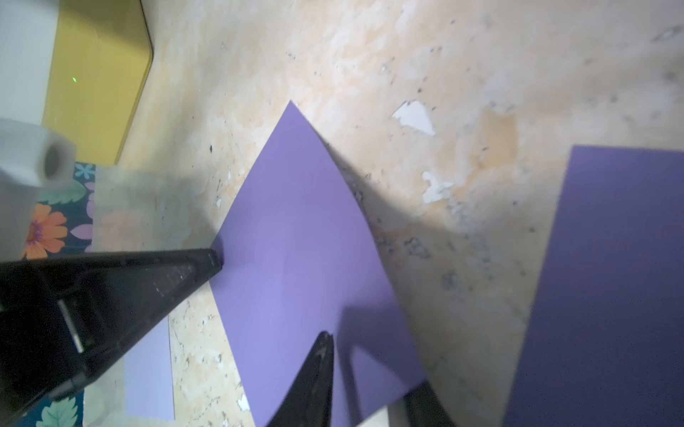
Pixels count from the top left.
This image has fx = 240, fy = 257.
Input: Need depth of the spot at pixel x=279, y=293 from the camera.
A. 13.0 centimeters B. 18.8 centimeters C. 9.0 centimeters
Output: A
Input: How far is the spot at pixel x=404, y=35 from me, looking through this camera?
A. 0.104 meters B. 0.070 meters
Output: A
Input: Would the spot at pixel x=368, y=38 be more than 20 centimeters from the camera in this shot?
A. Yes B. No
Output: B
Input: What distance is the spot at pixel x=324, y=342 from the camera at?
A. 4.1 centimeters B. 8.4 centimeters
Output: B
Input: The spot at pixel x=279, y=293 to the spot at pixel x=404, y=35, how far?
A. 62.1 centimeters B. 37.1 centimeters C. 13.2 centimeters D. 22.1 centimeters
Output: C
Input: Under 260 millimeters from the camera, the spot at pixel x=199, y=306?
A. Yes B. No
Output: A
